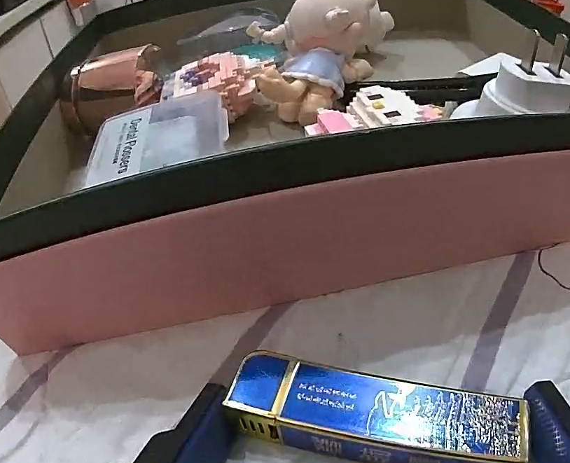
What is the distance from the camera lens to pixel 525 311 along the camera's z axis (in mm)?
126

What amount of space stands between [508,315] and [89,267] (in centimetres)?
13.2

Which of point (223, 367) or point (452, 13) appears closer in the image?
point (223, 367)

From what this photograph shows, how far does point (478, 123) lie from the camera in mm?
104

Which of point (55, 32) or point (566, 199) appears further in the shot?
point (55, 32)

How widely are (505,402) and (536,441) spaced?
1.4 cm

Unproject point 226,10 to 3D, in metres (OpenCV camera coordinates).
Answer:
(-0.048, -0.157, 0.279)

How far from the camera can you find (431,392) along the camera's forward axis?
0.324 feet

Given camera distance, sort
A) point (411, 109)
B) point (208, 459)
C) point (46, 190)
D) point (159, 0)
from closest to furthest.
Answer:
point (208, 459)
point (411, 109)
point (46, 190)
point (159, 0)

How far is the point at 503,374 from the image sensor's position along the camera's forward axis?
0.366 ft

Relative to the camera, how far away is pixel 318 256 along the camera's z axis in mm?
128

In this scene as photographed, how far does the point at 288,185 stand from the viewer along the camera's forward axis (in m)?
0.11

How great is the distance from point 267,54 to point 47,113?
0.14m

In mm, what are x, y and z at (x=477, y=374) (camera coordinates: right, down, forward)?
(56, 42, 113)

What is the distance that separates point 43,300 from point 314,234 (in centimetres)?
9.1

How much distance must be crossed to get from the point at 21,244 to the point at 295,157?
8.3 cm

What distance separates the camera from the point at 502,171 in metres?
0.11

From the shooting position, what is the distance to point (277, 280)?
0.438 ft

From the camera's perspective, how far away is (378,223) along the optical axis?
0.402 feet

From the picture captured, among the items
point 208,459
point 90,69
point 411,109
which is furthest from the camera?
point 90,69

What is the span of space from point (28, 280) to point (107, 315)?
0.098ft

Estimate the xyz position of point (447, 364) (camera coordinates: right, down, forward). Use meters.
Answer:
(0.048, 0.040, 0.118)

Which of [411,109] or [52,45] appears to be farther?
[52,45]
